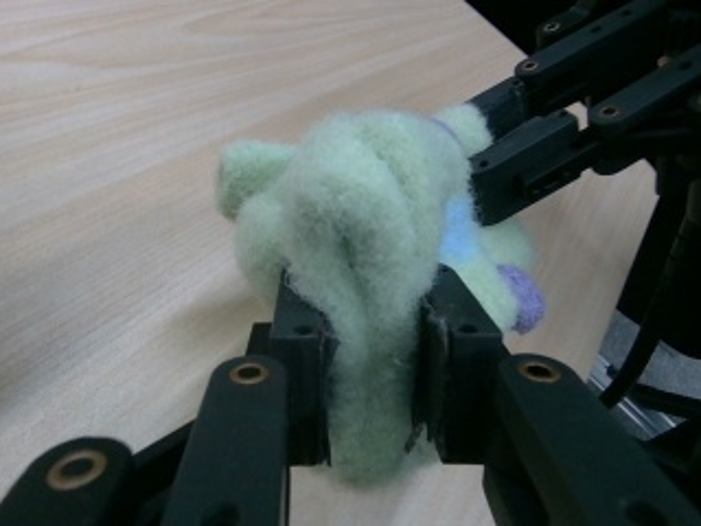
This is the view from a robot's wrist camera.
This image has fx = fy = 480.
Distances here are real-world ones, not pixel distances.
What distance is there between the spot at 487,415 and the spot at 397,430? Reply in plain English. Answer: It's about 21 mm.
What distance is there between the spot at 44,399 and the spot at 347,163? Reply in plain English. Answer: It's about 107 mm.
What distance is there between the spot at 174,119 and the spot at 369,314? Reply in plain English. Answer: It's about 153 mm.
